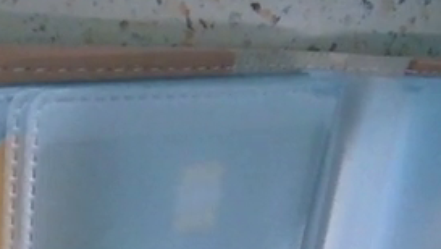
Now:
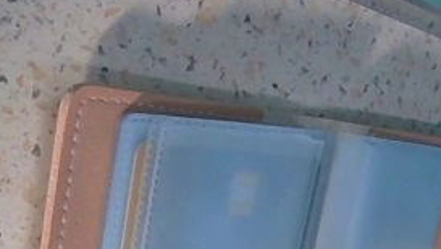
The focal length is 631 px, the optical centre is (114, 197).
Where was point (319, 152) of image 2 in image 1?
[327, 115]
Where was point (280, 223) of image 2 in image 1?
[267, 233]
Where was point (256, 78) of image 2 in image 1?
out of view
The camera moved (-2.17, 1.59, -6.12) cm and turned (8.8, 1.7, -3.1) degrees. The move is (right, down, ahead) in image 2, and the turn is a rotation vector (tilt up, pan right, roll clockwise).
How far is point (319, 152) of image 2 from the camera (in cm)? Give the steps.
In image 1: (327, 115)
Lens distortion: small
Without the rotation = (327, 115) rotated by (-8.8, -1.7, 3.1) degrees = (306, 224)
Parallax in y = 224 − 152 = 72 px
Pixels from centre = 224 − 197 = 27 px
Depth = (focal length × move down − pixels from centre × move ahead) ÷ parallax = (631 × 1.59 − 27 × (-6.12)) ÷ 72 = (1003.29 − (-165.24)) ÷ 72 = 1168.53 ÷ 72 = 16.2 cm
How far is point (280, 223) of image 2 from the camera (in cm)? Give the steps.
In image 1: (267, 233)
Lens distortion: small
Without the rotation = (267, 233) rotated by (-8.8, -1.7, 3.1) degrees = (246, 339)
Parallax in y = 339 − 223 = 116 px
Pixels from centre = 339 − 197 = 142 px
Depth = (focal length × move down − pixels from centre × move ahead) ÷ parallax = (631 × 1.59 − 142 × (-6.12)) ÷ 116 = (1003.29 − (-869.04)) ÷ 116 = 1872.33 ÷ 116 = 16.1 cm
